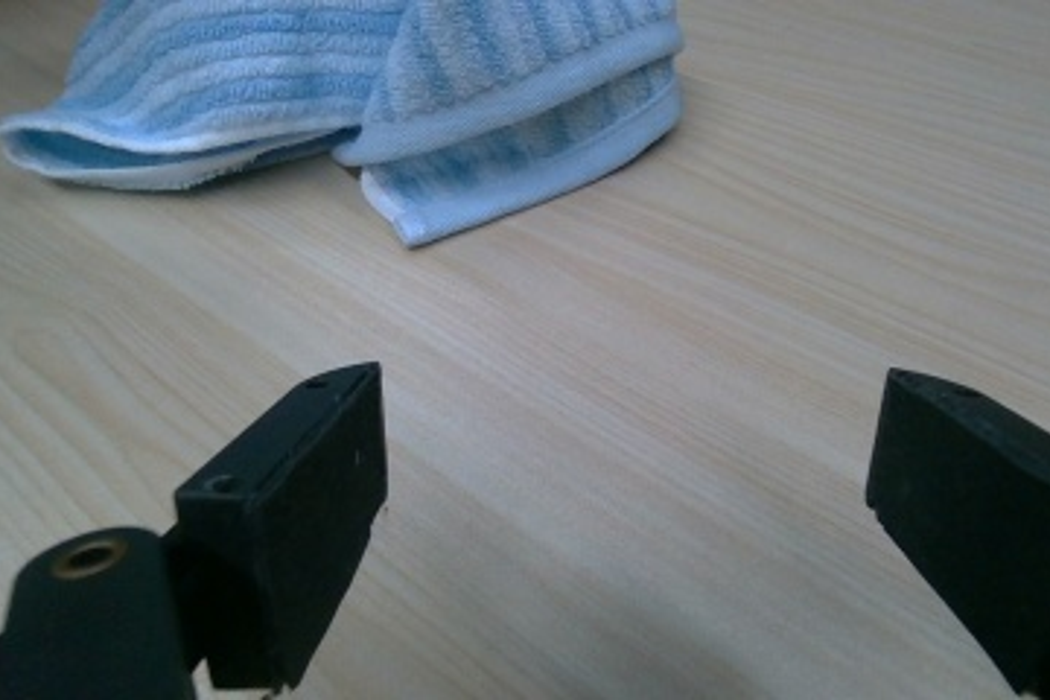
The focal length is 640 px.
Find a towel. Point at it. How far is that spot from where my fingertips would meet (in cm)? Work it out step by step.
Where the fingertips would meet: pixel (614, 386), depth ≈ 11.2 cm
Towel: pixel (386, 88), depth ≈ 19.0 cm
Ahead = object depth - fingertip depth = 19.0 - 11.2 = 7.8 cm
Right of the fingertips ≈ -6.2 cm
Down from the fingertips ≈ -8.5 cm
Distance = √(ahead² + right² + down²) = √(7.8² + (-6.2)² + (-8.5)²) = 13.1 cm
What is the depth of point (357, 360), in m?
0.173
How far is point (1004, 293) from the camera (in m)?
0.199
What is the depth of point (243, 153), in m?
0.208
